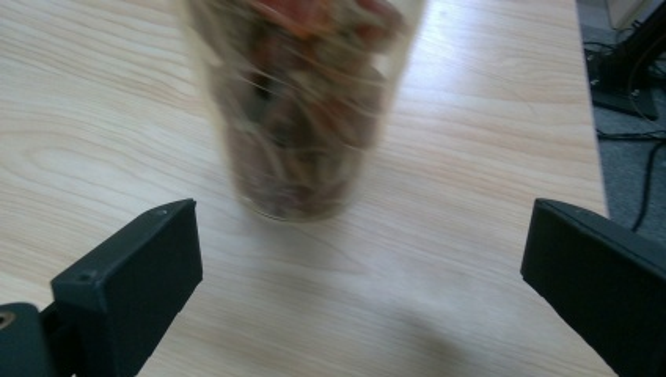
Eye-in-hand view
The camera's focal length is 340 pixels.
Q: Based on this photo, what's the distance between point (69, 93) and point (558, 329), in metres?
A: Roughly 0.239 m.
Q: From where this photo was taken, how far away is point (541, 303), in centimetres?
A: Its depth is about 13.2 cm.
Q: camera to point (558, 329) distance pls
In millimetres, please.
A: Close to 128 mm.
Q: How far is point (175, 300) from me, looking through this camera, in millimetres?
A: Estimated at 74 mm.
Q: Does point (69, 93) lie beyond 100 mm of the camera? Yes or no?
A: yes
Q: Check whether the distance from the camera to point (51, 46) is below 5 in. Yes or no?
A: no
